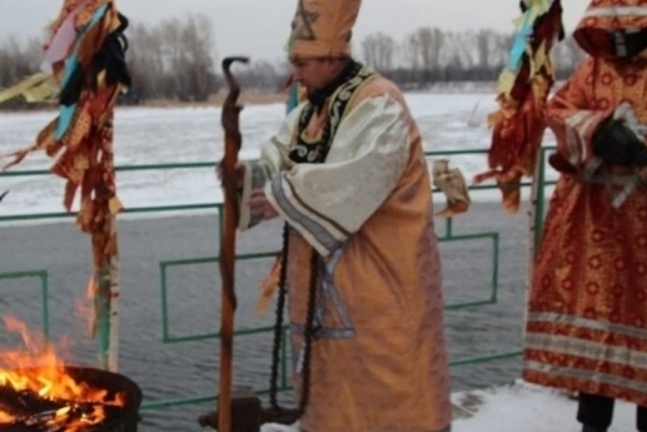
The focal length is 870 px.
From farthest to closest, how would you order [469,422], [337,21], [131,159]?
1. [131,159]
2. [469,422]
3. [337,21]

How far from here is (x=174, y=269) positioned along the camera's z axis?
9.36 metres

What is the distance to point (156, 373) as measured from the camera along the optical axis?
20.2ft

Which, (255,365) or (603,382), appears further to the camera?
(255,365)

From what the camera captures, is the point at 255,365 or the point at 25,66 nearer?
the point at 255,365

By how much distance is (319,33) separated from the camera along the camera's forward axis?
3398 millimetres

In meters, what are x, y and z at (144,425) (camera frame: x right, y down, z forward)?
(-1.11, 1.30, 5.40)

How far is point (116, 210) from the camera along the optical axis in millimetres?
3777

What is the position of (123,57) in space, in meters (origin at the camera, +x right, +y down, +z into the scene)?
(-0.86, -0.68, 3.65)

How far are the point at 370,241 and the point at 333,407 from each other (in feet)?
2.21

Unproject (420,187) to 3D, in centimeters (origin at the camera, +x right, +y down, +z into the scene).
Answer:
(38, -11, 348)

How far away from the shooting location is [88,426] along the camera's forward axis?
241 cm

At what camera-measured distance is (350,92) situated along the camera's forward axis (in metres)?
3.47

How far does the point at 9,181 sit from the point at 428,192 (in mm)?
12505

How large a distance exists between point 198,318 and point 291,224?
419 centimetres

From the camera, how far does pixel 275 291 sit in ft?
15.0

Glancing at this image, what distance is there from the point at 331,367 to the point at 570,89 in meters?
1.69

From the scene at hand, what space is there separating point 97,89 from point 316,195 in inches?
43.3

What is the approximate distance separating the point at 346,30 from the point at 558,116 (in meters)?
1.08

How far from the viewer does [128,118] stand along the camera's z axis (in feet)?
91.5

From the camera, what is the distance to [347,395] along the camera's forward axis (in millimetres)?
3473

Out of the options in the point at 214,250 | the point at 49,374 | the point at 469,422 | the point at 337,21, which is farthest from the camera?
the point at 214,250
